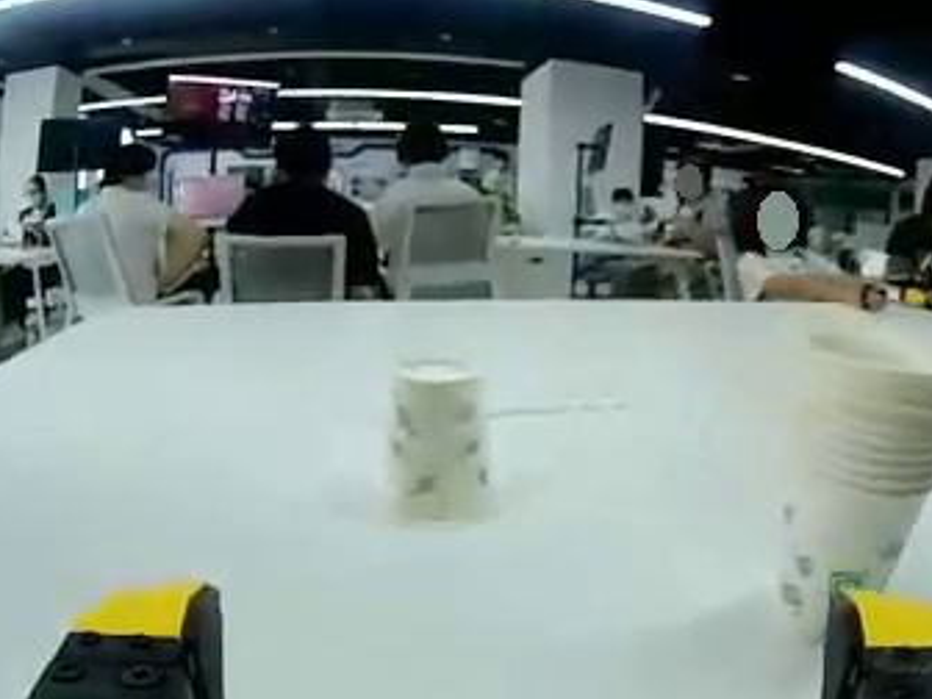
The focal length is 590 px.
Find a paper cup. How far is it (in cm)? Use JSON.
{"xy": [436, 420], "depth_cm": 30.8}
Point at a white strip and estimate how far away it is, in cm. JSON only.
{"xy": [850, 67], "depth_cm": 423.4}
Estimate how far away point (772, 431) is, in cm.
47.8
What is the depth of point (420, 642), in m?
0.220
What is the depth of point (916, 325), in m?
1.094
